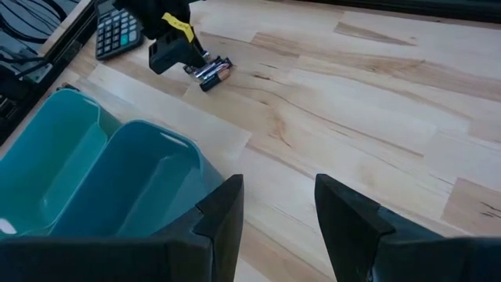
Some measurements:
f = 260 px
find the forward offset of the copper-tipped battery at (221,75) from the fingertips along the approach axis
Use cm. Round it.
30 cm.
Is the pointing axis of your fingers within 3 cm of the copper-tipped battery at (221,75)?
No.
